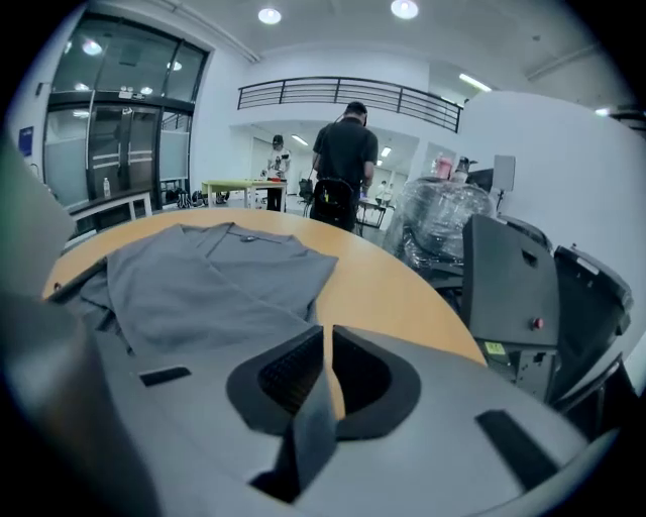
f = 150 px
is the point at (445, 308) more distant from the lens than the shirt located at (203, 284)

Yes

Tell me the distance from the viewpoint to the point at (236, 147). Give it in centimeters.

Maybe 402.9 cm.

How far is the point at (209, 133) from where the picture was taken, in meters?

It's 2.926 m away.

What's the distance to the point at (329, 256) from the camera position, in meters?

It's 0.296 m away.

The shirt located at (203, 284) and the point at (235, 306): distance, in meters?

Around 0.073 m, point to point.

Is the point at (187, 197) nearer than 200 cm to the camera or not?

No

